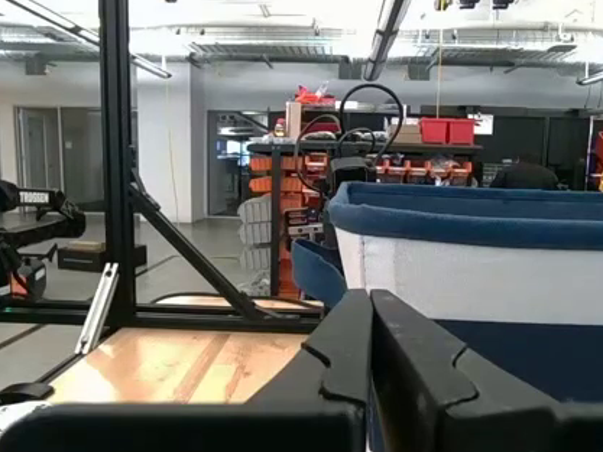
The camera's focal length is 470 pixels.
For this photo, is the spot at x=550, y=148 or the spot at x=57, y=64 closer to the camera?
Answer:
the spot at x=550, y=148
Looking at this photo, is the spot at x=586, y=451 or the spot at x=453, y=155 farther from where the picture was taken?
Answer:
the spot at x=453, y=155
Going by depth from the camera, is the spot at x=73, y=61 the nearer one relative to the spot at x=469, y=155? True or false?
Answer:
false
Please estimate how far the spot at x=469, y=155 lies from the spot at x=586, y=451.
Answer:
approx. 2.09 metres
